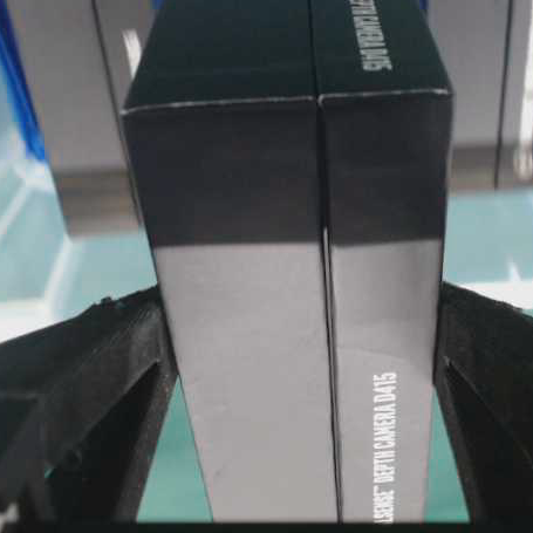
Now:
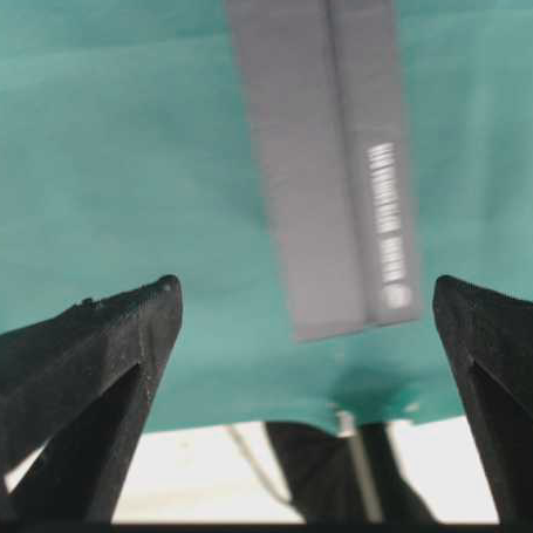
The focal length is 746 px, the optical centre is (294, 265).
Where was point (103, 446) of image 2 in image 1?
on the gripper
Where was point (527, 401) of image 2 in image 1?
on the gripper
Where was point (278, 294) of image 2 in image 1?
hidden
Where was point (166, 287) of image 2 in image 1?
on the gripper
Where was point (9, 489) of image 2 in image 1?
on the gripper
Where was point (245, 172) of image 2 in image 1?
hidden
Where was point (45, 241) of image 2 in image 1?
hidden
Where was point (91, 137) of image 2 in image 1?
hidden
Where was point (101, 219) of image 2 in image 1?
hidden
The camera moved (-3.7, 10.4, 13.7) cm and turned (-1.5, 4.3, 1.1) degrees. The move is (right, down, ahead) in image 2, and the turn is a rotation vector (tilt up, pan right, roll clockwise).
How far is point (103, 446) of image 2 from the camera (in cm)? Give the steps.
Match in image 1: it moves with the camera, so can't triangulate
Depth by eye ~ 13.1 cm
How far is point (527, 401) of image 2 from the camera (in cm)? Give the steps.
Match in image 1: it moves with the camera, so can't triangulate
Depth by eye ~ 11.3 cm
